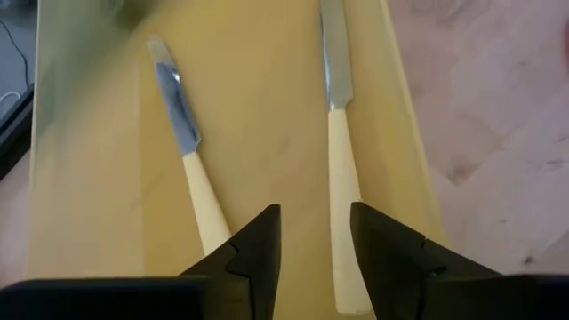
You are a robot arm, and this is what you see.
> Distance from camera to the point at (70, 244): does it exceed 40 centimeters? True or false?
False
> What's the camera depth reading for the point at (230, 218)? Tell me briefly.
About 18.1 centimeters.
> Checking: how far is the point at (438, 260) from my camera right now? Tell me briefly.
Roughly 6.3 centimeters from the viewpoint.
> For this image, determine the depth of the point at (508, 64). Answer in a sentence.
It's about 15.5 centimeters away.
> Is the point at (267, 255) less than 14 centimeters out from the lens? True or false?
True
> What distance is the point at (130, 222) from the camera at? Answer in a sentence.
It's about 20.0 centimeters away.
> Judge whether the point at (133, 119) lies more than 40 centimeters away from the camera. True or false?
False
